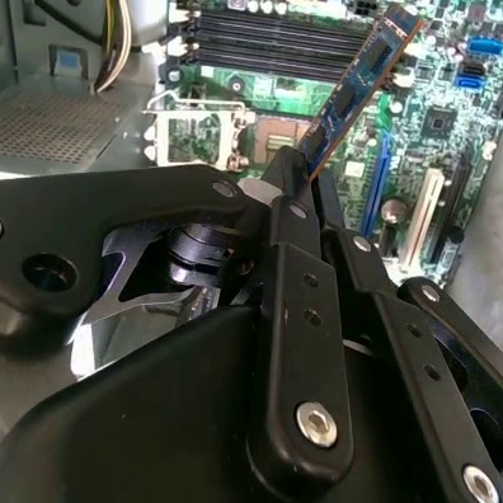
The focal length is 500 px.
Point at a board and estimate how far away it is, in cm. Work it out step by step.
Pixel: (363, 85)
Opposite edges: (306, 160), (406, 12)
Size in pixels = √((406 − 306)² + (160 − 12)²) = 179 px
True size ≈ 5.2 cm
Depth = focal length × true size / size in pixels = 500 × 5.2 / 179 = 14.5 cm
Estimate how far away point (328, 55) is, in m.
0.335
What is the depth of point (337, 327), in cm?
8.4
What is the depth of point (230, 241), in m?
0.112
